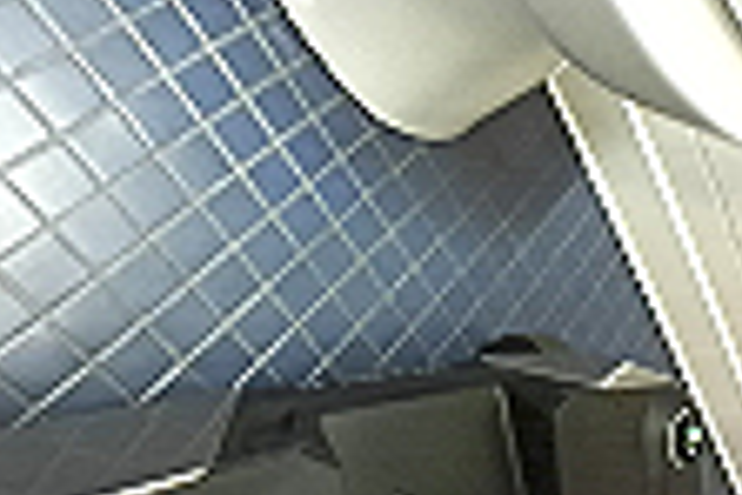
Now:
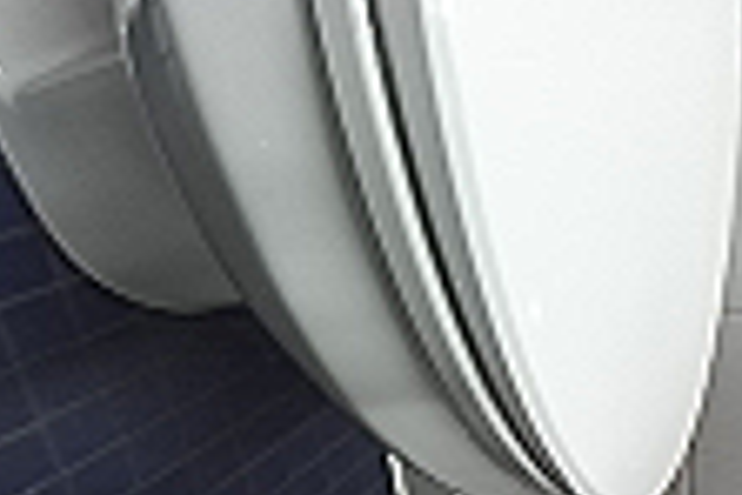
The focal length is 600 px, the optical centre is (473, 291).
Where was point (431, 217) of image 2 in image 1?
out of view
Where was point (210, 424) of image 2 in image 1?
[489, 223]
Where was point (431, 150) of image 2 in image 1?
out of view
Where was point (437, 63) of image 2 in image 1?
out of view
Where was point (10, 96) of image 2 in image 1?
out of view
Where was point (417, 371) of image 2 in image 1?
[712, 15]
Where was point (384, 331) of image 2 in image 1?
out of view
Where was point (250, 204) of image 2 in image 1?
out of view
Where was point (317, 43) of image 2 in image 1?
out of view
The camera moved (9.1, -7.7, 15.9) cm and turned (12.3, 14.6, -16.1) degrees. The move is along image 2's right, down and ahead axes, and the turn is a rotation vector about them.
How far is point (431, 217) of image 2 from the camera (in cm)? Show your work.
In image 1: out of view, so can't triangulate
Depth ~ 17.7 cm
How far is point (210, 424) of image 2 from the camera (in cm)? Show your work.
In image 1: (489, 223)
Lens distortion: small
Corrected for the turn = (489, 223) rotated by (-12.3, -14.6, 16.1) degrees = (336, 337)
Parallax in x = 336 - 210 = 126 px
Pixels from centre = 336 - 473 = -137 px
Depth = (focal length * move right - pixels from centre * move ahead) / parallax = (600 * 9.1 - (-137) * 15.9) / 126 = (5460 - (-2178.3)) / 126 = 7638.3 / 126 = 60.6 cm
